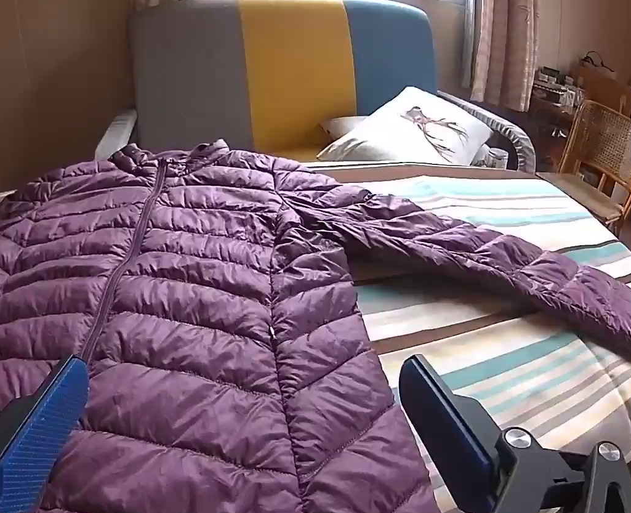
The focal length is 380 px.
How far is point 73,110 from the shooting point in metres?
1.20

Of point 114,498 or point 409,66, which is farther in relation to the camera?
point 409,66

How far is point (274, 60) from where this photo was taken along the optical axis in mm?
1070

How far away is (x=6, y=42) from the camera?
36.88 inches

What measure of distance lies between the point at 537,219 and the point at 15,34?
173.8cm

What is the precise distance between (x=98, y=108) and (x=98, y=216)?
1.17 m

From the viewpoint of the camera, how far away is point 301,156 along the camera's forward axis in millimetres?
1115

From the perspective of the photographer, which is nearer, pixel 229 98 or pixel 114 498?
pixel 114 498

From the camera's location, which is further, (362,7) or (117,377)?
(362,7)

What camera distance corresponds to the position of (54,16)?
0.96m

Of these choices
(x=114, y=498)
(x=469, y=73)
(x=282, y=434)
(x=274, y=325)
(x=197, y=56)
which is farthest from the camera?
(x=469, y=73)

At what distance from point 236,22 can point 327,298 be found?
1.04m

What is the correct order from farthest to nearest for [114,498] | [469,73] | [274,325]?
[469,73] > [274,325] > [114,498]

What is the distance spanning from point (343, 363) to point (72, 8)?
4.992ft

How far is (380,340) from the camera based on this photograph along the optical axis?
314mm

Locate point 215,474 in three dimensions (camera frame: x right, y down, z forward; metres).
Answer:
(-0.049, 0.118, 0.176)

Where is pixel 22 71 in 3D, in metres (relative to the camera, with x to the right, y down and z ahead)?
(-1.120, -0.753, 1.035)

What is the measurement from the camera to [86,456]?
0.17 m

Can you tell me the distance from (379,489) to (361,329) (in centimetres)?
13.5

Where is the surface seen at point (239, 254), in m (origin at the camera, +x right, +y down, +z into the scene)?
(-0.072, -0.002, 0.356)

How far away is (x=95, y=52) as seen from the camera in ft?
3.63

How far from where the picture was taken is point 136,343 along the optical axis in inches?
9.72

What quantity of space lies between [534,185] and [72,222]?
747mm
